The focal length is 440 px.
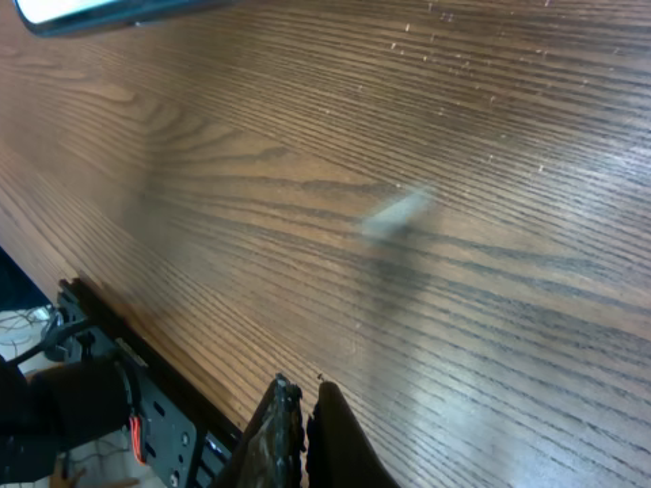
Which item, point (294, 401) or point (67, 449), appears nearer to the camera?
point (294, 401)

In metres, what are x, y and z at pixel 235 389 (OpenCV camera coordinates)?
(-0.066, 0.107, 0.321)

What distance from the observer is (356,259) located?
25.3 cm

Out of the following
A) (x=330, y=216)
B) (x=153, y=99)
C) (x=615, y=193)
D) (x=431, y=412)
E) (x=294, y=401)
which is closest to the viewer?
(x=294, y=401)

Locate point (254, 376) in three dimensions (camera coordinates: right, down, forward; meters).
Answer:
(-0.050, 0.093, 0.308)

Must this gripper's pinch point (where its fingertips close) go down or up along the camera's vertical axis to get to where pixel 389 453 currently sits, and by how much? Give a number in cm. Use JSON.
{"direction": "down", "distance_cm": 8.3}

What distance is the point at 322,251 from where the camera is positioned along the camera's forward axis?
10.48 inches

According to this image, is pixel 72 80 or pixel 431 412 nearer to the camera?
pixel 431 412

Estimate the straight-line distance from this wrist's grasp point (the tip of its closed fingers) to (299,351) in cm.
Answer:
19.1

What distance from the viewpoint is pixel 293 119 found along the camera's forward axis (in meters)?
0.273

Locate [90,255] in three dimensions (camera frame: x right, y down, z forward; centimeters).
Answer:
(-24.1, 1.2, 44.4)

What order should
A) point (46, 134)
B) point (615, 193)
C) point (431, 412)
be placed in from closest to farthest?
1. point (615, 193)
2. point (431, 412)
3. point (46, 134)

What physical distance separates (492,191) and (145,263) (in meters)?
0.297

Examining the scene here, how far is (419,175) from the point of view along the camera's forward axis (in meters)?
0.226

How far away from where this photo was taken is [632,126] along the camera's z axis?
173 mm

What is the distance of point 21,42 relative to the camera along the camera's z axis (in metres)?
0.516

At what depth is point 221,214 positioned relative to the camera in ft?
1.045

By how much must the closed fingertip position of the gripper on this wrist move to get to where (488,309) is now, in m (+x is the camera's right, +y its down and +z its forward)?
(0.080, -0.003, 0.115)

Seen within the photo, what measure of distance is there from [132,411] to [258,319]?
144 millimetres

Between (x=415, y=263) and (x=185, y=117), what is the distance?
0.711 feet

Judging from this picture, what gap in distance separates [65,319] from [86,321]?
1.82 inches

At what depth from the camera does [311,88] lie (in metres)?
0.264

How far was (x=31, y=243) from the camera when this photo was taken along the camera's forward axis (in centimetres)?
53.5

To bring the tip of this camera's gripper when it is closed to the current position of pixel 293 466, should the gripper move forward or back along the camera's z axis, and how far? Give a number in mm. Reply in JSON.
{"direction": "back", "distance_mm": 34}

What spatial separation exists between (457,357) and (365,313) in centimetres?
5.5

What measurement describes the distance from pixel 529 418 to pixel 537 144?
0.123 m

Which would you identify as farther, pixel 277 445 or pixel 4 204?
pixel 4 204
